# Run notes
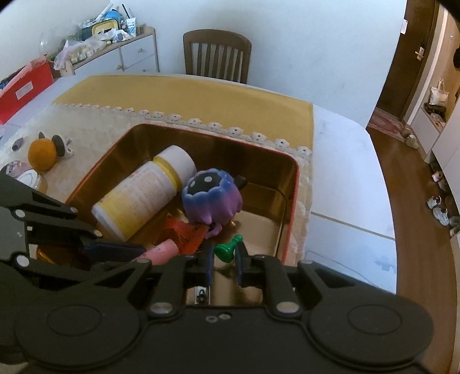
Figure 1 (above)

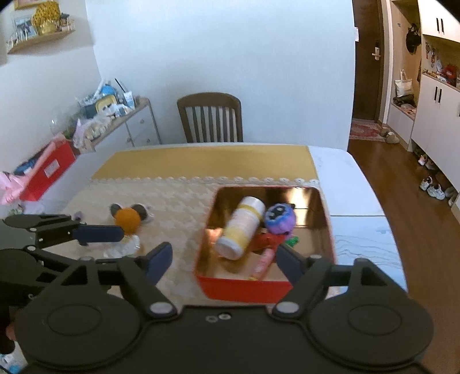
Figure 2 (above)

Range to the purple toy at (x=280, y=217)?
Approximately 12.5 in.
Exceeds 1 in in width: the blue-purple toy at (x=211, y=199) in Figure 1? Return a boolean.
True
